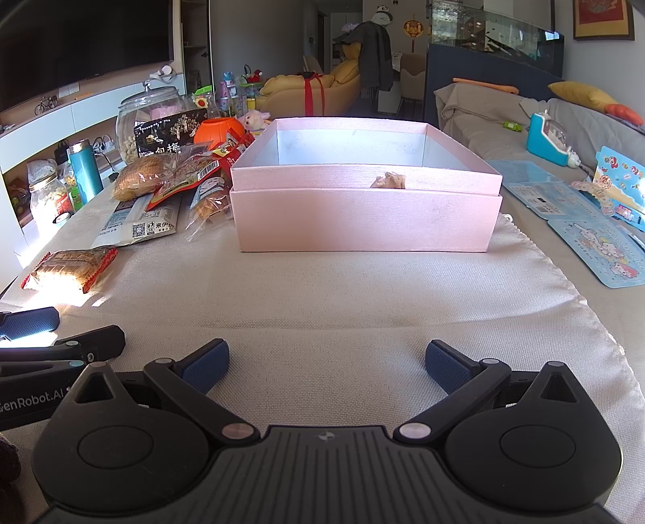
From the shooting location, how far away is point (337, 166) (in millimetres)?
187

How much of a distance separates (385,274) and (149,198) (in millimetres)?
272

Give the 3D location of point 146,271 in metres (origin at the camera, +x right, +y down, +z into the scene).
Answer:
(-0.143, 0.000, 0.208)

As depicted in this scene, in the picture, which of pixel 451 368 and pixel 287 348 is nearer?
pixel 451 368

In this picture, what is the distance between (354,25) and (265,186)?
2.17 m

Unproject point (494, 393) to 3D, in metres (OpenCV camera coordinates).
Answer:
(0.046, 0.033, 0.068)

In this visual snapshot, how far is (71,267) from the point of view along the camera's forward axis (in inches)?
7.08

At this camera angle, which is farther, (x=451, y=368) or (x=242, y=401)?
(x=242, y=401)

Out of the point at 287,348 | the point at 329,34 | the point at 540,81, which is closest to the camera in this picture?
the point at 287,348

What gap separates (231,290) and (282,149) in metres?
0.23

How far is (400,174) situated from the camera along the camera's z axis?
189 millimetres

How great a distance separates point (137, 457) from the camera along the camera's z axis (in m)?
0.04

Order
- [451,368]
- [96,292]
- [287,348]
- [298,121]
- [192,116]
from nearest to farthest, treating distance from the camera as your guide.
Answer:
1. [451,368]
2. [287,348]
3. [96,292]
4. [298,121]
5. [192,116]

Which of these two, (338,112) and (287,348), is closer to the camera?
(287,348)

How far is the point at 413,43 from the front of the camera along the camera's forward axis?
3.90 meters

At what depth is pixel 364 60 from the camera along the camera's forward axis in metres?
1.58

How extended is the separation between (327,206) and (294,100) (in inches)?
72.35

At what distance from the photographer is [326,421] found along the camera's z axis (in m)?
0.12

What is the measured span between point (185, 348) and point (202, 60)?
3.04 m

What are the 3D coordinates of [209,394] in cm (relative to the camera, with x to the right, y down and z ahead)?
(-5.8, 6.0, 13.2)

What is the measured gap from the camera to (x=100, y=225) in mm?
277

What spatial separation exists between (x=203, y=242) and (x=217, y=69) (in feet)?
10.92

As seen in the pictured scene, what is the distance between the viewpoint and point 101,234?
226 mm
